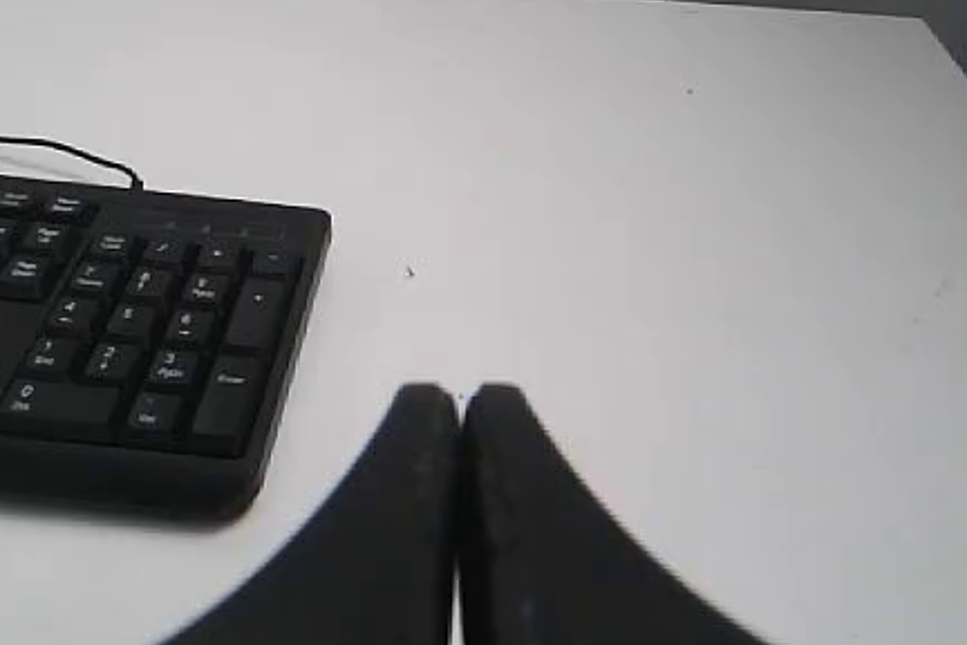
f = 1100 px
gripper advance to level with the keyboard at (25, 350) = 0.215 meters
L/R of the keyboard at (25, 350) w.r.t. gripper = left
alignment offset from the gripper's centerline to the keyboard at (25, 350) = left by 0.133 meters; down by 0.091 meters
